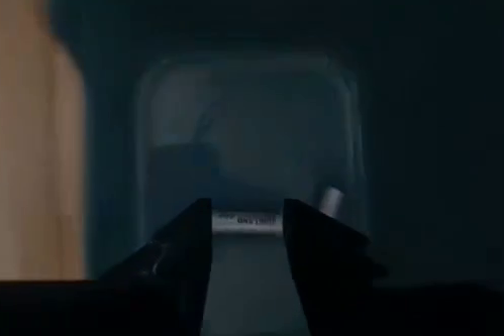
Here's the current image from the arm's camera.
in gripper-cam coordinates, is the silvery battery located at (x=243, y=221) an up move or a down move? Down
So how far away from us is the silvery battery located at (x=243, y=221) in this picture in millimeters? 164 mm
